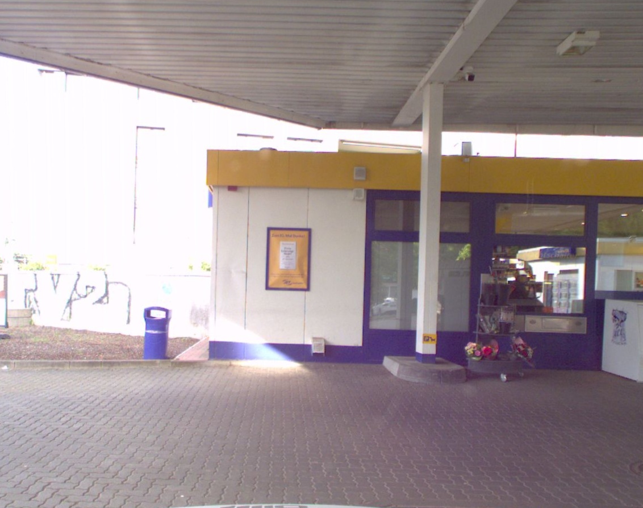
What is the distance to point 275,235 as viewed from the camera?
30.7ft

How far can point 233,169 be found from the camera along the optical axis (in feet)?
30.5

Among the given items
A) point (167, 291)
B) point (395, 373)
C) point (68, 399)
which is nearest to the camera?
point (68, 399)

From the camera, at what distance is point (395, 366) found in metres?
8.51

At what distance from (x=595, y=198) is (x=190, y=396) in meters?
7.42

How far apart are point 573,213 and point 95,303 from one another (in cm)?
1267

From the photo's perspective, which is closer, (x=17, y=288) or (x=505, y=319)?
(x=505, y=319)

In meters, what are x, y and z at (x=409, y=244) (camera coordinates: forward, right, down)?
(9.67, 1.43, -0.14)

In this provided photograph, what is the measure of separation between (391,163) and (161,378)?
5.12 meters

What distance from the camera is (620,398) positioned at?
759 centimetres

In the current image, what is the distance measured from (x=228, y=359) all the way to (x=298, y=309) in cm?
146

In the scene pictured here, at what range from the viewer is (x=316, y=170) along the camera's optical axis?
943cm

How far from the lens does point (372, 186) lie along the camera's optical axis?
9464 mm

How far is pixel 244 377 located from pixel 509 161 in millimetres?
5609

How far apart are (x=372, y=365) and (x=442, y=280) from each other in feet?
6.11

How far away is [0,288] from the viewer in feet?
39.7

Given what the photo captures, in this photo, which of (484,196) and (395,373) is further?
(484,196)

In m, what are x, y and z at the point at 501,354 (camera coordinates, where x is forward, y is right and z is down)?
(8.52, 2.63, 1.49)

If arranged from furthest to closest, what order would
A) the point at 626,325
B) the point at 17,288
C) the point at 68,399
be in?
the point at 17,288 → the point at 626,325 → the point at 68,399

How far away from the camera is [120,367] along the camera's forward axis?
8.94 m

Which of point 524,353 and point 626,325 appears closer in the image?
point 524,353

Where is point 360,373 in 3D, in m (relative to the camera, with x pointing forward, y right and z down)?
(8.56, 0.57, 1.83)

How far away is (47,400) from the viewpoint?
6.52 meters
